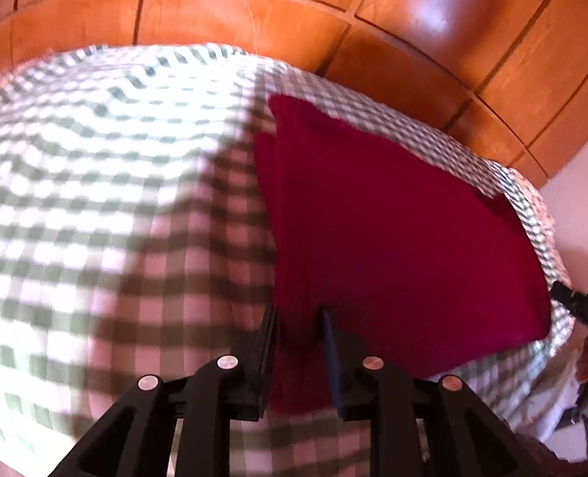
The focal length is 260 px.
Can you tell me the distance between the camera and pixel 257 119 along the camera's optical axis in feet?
0.852

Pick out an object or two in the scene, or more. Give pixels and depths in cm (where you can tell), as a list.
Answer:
- wooden panelling (255,12)
- green-and-white checked cloth (85,204): 14.6 cm

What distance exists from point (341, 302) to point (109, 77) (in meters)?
0.355

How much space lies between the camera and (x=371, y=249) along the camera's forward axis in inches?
7.09

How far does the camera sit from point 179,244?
153 mm

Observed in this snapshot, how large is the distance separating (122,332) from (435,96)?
28.70 inches

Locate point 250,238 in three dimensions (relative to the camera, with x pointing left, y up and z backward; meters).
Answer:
(0.029, 0.000, -0.179)

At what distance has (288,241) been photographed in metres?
0.154

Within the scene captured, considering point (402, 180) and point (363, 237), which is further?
point (402, 180)

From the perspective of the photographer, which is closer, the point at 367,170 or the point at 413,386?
the point at 413,386

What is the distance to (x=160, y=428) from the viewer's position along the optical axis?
52mm

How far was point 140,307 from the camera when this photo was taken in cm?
12.4

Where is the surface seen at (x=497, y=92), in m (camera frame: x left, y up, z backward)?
(-0.557, 0.418, -0.486)

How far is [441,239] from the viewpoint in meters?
0.217

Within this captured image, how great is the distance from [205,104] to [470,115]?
69.8 centimetres

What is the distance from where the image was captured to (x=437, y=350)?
15.7 centimetres

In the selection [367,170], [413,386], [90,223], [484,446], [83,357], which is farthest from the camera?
[367,170]

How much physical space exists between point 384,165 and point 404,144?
0.514 feet
